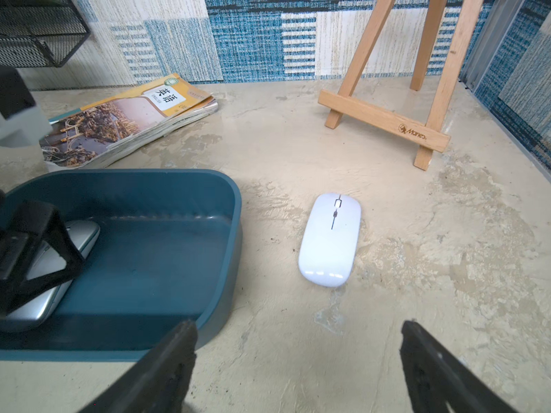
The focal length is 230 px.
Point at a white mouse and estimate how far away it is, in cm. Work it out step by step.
Position in the image: (327, 253)
Endpoints: (320, 284), (339, 194)
Apparent size = sqrt((339 - 320)^2 + (284 - 194)^2) = 92 px
Actual size: about 10.5 cm
Depth = focal length * actual size / apparent size = 230 * 10.5 / 92 = 26.2 cm
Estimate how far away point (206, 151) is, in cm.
37.4
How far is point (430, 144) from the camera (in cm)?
29.6
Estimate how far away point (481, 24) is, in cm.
47.5
